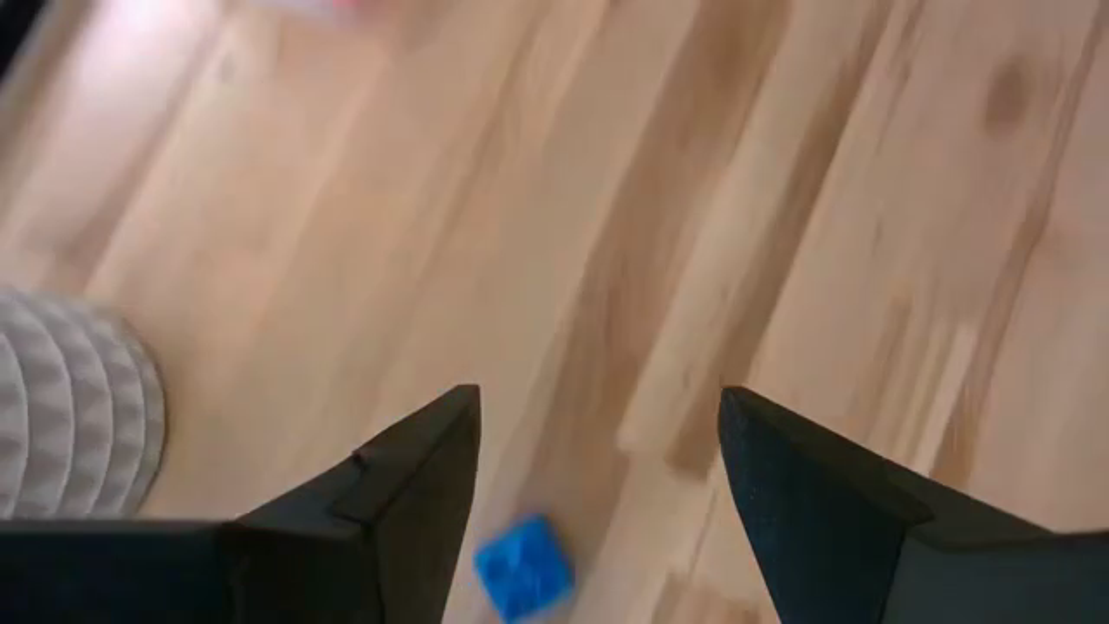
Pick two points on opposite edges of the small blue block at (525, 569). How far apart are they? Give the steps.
True span ≈ 3.2 cm
Opposite edges: (488, 589), (560, 551)
Apparent span = √((560 − 488)² + (589 − 551)²) = 81 px
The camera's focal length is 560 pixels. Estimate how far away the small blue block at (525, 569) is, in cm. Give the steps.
Distance from the camera = focal length × true span / apparent span = 560 × 3.2 / 81 = 22.1 cm
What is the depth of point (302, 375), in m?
0.257
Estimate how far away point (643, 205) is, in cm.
26.1
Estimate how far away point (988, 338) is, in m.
0.246
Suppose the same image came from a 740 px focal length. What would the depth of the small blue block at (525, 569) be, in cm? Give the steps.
Distance from the camera = focal length × true span / apparent span = 740 × 3.2 / 81 = 29.2 cm
